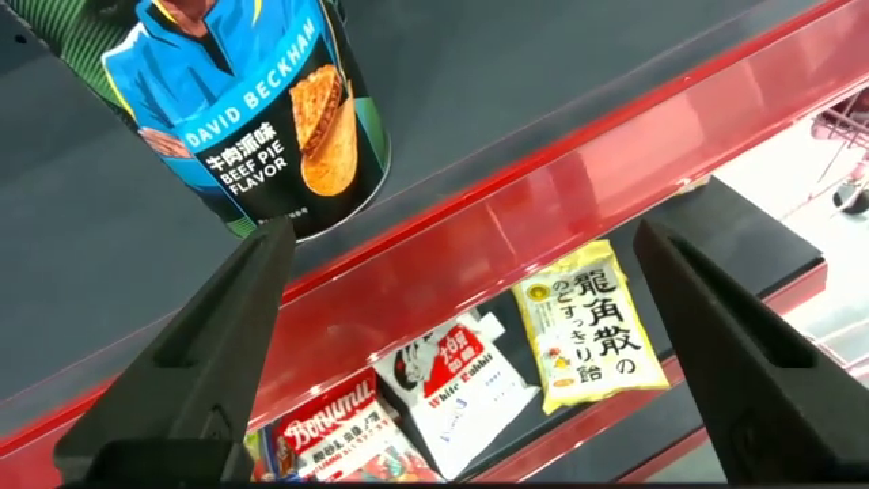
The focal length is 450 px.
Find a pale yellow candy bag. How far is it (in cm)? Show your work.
Pixel: (592, 348)
Endpoints: (530, 340), (636, 313)
Size in the image = sqrt((636 - 530)^2 + (340 - 313)^2) = 109 px
True size: about 12.5 cm
Depth = focal length * true size / size in the image = 450 * 12.5 / 109 = 51.6 cm
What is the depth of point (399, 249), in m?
0.14
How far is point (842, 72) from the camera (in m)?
0.17
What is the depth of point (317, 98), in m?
0.12
